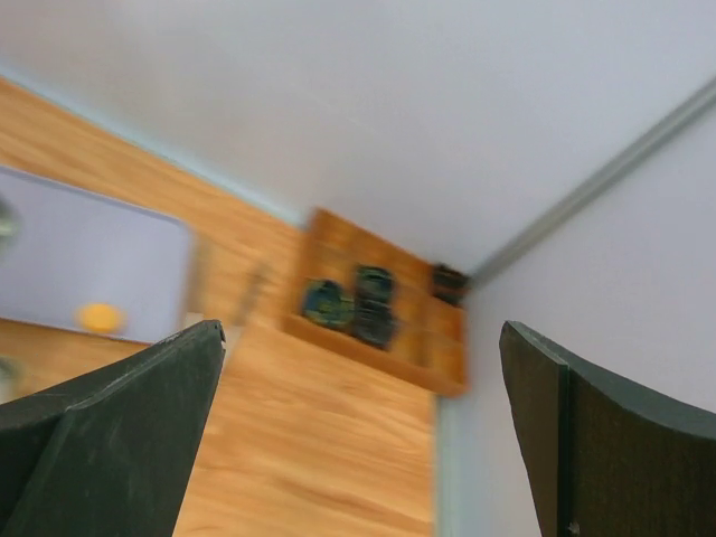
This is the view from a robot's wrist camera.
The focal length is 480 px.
What's the distance to the point at (170, 87) from the camera position? Answer in centimetres. Roughly is fine.
Answer: 76 cm.
How far does the point at (227, 110) lie from the point of view of this shot? Answer in centimetres. Roughly is fine.
Answer: 78 cm, roughly.
So how far away from us is the point at (181, 449) in this picture? Answer in centimetres. Roughly is fine.
Answer: Maybe 12 cm.
Need to know the nearer one: the point at (21, 308) or the point at (96, 82).
Answer: The point at (21, 308) is in front.
